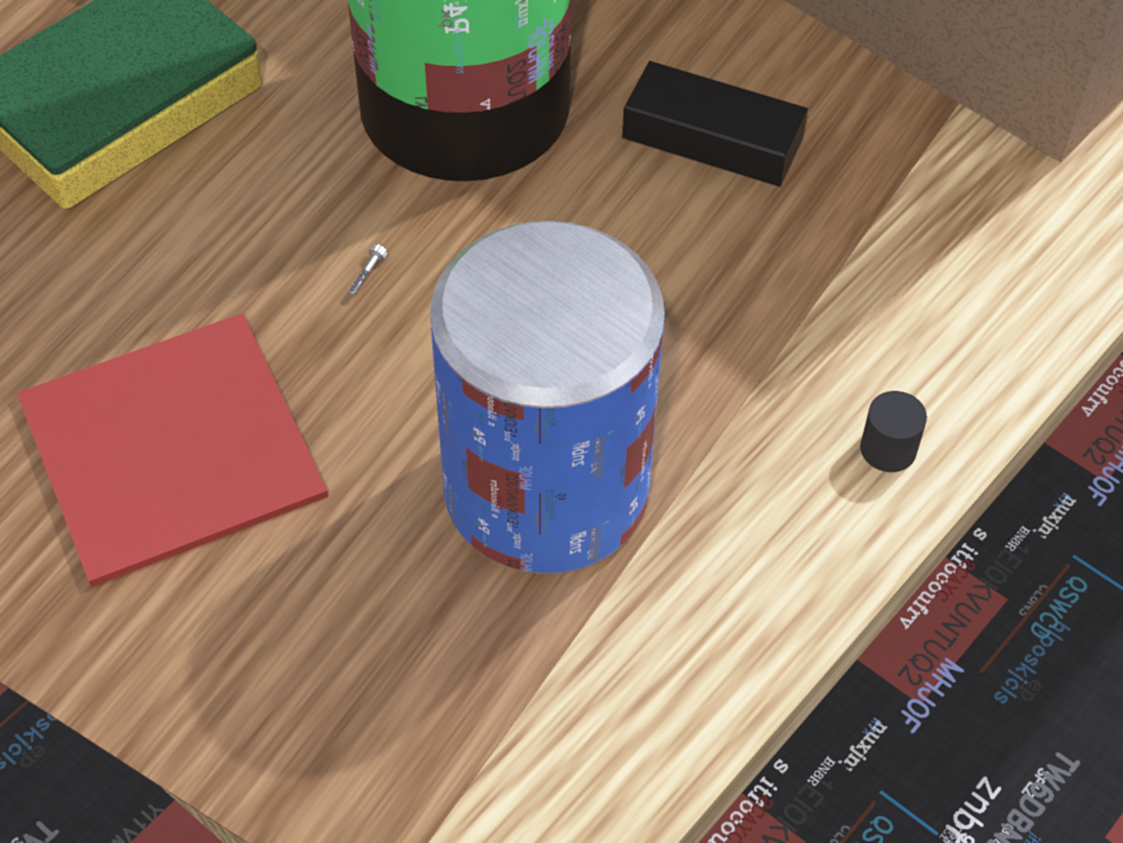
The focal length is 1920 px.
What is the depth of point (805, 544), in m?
0.682
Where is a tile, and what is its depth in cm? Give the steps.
Location: (169, 448)
Edges: (54, 489), (284, 401)
Span in the image = √((284 - 54)² + (489 - 401)²) = 246 px
Actual span ≈ 8.8 cm
Depth = focal length · actual span / span in the image = 1920 · 8.8 / 246 = 68.7 cm
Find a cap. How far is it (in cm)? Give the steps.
Location: (893, 431)
Edges: (883, 470), (903, 392)
Span in the image = √((903 - 883)² + (470 - 392)²) = 81 px
Actual span ≈ 2.9 cm
Depth = focal length · actual span / span in the image = 1920 · 2.9 / 81 = 68.7 cm
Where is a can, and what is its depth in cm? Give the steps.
Location: (546, 393)
Edges: (436, 397), (657, 397)
Span in the image = 657 - 436 = 221 px
Actual span ≈ 7.1 cm
Depth = focal length · actual span / span in the image = 1920 · 7.1 / 221 = 61.7 cm
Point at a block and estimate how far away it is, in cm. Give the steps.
Location: (714, 123)
Edges: (630, 96), (798, 148)
Span in the image = √((798 - 630)² + (148 - 96)²) = 176 px
Actual span ≈ 7.1 cm
Depth = focal length · actual span / span in the image = 1920 · 7.1 / 176 = 77.5 cm
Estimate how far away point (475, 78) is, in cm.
72.9
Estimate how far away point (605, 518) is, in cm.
64.9
